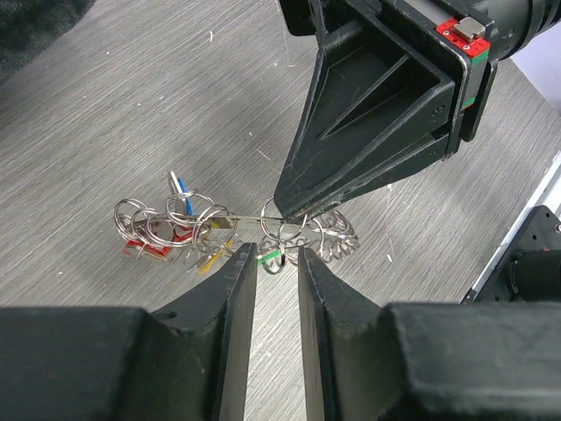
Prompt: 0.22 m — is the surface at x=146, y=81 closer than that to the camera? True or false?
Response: False.

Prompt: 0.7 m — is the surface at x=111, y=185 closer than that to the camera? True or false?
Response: True.

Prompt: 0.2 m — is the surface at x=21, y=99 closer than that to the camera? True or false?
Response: False.

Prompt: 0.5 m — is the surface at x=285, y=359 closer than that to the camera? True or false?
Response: True.

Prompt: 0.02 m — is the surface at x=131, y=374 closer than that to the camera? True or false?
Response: False.

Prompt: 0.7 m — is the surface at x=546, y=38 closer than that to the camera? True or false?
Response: True.

